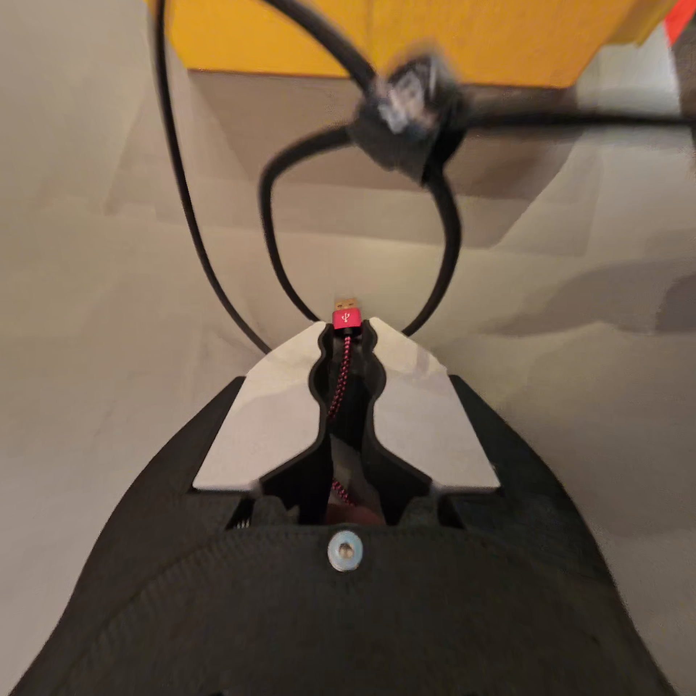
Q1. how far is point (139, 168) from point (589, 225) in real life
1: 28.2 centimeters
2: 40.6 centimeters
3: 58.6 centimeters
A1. 1

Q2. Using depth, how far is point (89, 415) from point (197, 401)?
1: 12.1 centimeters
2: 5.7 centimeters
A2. 2

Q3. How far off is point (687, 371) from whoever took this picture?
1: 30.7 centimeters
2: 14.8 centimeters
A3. 2

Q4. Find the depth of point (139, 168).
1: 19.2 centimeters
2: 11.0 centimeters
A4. 1

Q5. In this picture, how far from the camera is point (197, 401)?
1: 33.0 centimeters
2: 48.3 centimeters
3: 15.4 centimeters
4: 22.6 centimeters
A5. 3

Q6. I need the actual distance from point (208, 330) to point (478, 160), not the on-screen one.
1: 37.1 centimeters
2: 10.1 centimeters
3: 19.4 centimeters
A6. 3

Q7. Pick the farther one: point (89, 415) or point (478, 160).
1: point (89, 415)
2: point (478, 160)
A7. 2

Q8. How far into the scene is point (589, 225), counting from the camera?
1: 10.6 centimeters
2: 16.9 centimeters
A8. 2

